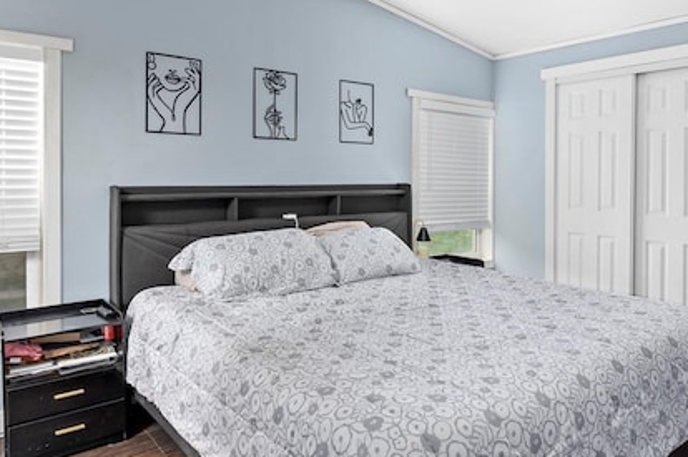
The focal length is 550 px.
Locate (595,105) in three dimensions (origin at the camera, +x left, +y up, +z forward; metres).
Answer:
(-1.96, 0.96, 4.09)

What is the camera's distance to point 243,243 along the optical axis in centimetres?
297

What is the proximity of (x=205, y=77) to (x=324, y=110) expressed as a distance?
2.88 feet

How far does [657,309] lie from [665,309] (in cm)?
3

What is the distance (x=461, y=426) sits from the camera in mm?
1403

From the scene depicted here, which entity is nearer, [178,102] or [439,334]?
[439,334]

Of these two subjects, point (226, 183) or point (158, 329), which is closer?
point (158, 329)

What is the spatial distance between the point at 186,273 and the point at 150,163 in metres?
0.68

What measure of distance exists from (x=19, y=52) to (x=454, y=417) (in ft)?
8.86

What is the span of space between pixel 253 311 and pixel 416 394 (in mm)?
1146

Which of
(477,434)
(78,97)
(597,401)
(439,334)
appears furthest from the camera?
(78,97)

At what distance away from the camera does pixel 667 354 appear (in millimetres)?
2004

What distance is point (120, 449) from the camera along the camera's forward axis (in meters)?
2.79

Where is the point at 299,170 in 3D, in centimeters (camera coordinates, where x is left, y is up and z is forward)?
(29, 40, 377)

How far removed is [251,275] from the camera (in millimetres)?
2827

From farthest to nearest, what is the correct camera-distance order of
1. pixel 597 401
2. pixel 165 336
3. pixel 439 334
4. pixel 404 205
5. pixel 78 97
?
pixel 404 205 > pixel 78 97 > pixel 165 336 > pixel 439 334 > pixel 597 401

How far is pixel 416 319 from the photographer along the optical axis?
2.34 metres

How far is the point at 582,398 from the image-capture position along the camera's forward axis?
5.43ft

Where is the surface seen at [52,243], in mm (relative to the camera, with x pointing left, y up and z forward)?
(1493, -67, 2967)

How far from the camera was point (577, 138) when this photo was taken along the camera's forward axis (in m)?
4.23

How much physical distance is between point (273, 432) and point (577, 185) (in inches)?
136

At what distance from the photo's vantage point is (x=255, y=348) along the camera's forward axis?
6.66 ft

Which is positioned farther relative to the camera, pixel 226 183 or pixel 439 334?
pixel 226 183
